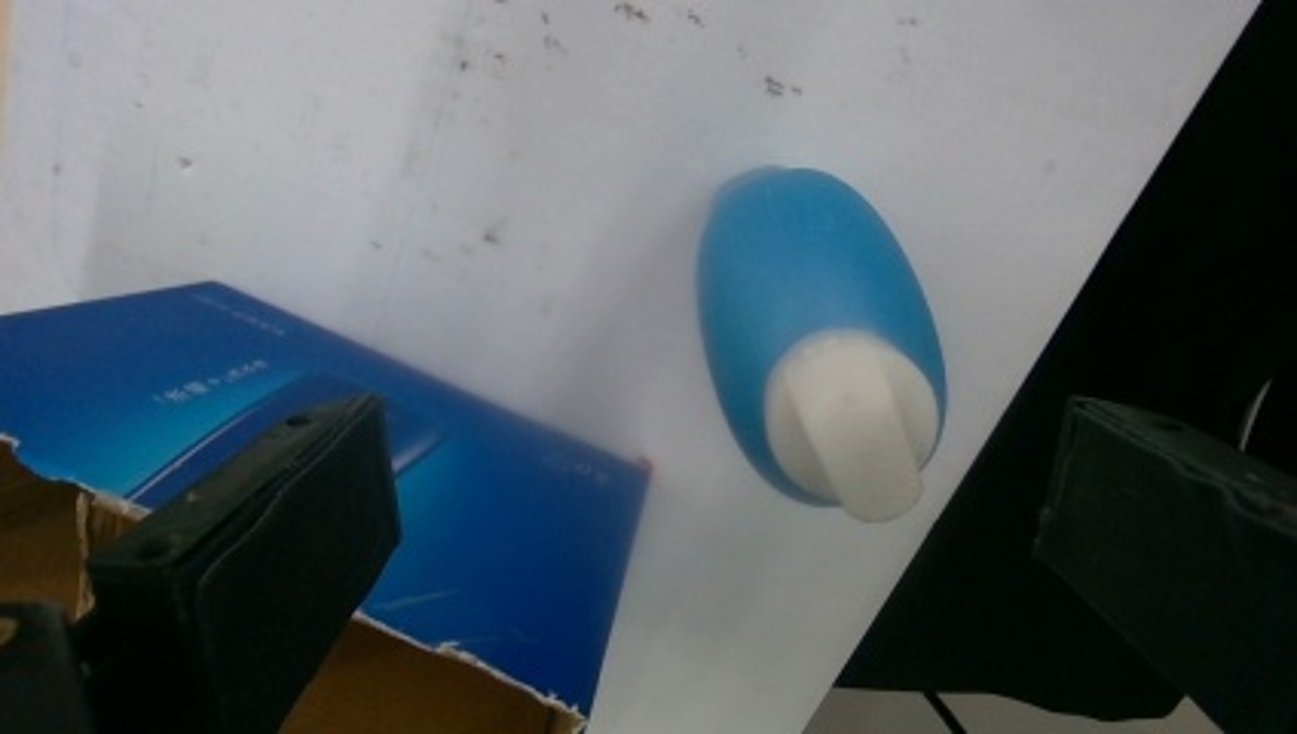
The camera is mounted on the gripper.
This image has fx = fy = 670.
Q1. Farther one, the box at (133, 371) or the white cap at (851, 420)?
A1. The box

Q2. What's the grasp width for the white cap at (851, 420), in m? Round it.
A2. About 0.03 m

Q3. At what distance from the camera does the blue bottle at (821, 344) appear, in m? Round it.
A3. About 0.13 m

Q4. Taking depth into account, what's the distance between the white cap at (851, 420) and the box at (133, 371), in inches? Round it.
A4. About 10 in

